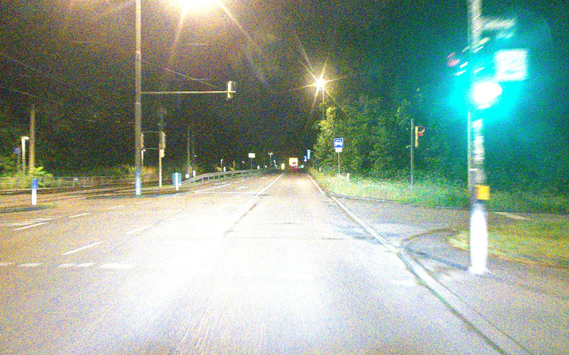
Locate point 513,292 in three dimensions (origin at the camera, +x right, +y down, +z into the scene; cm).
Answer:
(277, 133, 682)

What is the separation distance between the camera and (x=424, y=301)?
6.76 m

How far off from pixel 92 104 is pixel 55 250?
1982 inches

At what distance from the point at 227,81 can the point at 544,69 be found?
17.4 metres

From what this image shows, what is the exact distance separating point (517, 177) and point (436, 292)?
2224cm

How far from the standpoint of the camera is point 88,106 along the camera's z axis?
5632cm

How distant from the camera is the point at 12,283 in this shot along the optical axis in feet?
24.6

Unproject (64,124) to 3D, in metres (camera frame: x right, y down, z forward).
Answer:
(-21.02, -4.79, 52.51)

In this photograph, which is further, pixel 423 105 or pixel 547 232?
pixel 423 105

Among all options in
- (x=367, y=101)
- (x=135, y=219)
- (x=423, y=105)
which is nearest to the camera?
(x=135, y=219)

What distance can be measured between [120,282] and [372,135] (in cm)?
2892

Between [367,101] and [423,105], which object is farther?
[367,101]

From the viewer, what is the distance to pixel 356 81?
125 ft

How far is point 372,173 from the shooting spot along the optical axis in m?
34.7

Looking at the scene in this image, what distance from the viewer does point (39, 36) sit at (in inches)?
2089

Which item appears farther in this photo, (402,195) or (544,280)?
(402,195)

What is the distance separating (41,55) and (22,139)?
25.4 ft

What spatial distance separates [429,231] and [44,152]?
156 feet

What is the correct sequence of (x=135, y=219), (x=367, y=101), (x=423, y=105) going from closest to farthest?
1. (x=135, y=219)
2. (x=423, y=105)
3. (x=367, y=101)

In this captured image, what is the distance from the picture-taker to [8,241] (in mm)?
11997

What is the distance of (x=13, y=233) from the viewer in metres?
13.7

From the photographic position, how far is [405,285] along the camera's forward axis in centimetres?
765

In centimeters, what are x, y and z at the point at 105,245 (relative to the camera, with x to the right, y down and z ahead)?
(-355, 129, 1101)
